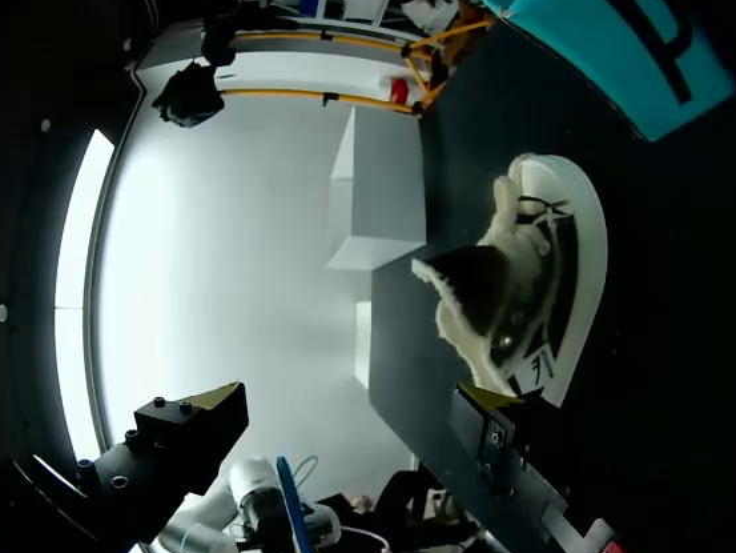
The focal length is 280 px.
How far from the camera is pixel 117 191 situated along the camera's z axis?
1.395m

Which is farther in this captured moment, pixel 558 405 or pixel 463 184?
pixel 463 184

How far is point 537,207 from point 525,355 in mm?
110

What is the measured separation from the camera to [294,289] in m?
1.595

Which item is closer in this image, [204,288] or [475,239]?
[475,239]

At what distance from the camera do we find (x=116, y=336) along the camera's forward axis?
50.99 inches

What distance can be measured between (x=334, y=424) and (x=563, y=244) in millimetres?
1700

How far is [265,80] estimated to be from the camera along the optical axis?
1845 mm

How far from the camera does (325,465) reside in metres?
1.502

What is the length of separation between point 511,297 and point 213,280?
1.666m

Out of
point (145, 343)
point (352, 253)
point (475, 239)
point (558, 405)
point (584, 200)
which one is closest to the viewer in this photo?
point (584, 200)

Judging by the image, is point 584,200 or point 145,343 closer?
point 584,200

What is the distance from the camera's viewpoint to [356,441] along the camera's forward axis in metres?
1.564

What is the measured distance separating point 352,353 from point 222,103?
1.580 metres

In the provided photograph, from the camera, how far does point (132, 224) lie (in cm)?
140.4

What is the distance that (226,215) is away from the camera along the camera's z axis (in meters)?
1.558

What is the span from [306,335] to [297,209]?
0.756m

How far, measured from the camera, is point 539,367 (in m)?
0.176

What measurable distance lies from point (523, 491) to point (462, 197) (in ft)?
1.297

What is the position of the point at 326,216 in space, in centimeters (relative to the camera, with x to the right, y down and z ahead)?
(-25.0, -36.9, 169.0)

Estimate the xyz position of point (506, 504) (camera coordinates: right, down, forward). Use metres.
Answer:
(0.163, 0.252, 0.211)

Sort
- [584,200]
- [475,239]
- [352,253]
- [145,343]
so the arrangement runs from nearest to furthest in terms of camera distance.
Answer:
1. [584,200]
2. [475,239]
3. [352,253]
4. [145,343]

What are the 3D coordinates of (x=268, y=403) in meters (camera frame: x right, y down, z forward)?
(-0.589, 0.751, 1.482)
